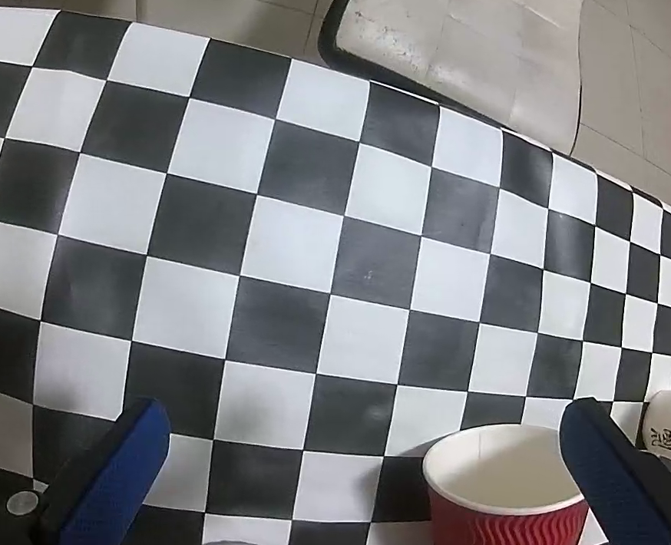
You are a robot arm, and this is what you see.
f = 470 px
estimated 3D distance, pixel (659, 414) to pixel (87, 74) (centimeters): 43.4
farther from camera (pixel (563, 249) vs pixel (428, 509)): pixel (563, 249)
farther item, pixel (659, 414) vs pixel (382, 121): pixel (659, 414)
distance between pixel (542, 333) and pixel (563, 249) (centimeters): 5.7
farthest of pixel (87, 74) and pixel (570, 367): pixel (570, 367)
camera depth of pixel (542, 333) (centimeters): 27.0
